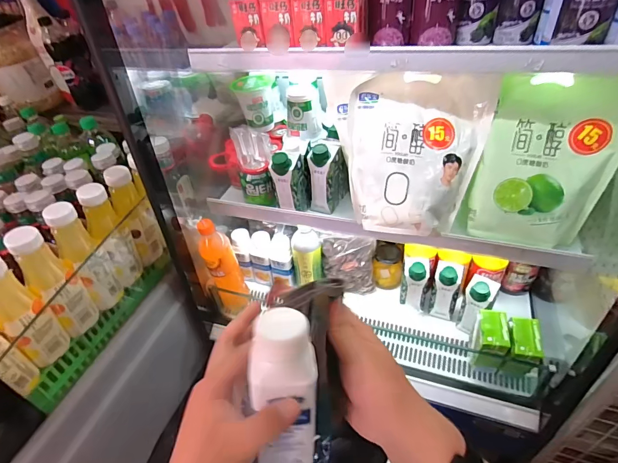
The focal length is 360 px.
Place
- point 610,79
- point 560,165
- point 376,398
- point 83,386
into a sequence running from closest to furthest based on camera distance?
1. point 376,398
2. point 610,79
3. point 560,165
4. point 83,386

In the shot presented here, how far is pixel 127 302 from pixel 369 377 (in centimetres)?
60.9

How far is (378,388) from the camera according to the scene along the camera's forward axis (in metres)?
0.28

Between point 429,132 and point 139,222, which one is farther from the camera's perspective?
point 139,222

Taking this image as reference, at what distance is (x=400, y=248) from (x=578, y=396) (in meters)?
0.40

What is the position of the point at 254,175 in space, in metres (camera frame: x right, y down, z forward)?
(-0.102, -0.105, 0.670)

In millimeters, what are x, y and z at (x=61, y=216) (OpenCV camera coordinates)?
(-367, -22, 532)

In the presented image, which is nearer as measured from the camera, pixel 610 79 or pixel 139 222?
pixel 610 79

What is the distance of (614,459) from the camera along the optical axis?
651 millimetres

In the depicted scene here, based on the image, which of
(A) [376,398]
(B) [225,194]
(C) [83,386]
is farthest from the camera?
(B) [225,194]

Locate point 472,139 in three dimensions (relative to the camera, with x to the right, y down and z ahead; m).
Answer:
(0.253, -0.143, 0.562)

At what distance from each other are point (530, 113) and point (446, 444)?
47.9 centimetres

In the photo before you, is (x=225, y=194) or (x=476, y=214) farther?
(x=225, y=194)

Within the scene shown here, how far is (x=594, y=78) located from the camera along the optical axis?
486 millimetres

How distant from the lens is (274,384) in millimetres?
256

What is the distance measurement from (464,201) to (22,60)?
125.2 cm

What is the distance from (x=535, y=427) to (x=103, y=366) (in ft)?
2.46

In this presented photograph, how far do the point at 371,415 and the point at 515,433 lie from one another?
521 millimetres

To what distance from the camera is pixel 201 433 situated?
0.865 feet

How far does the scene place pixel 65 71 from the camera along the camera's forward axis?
103.5 cm

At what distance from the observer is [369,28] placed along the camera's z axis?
58.9 cm

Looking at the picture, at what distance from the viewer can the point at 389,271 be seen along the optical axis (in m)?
0.83

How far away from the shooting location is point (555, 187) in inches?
20.92
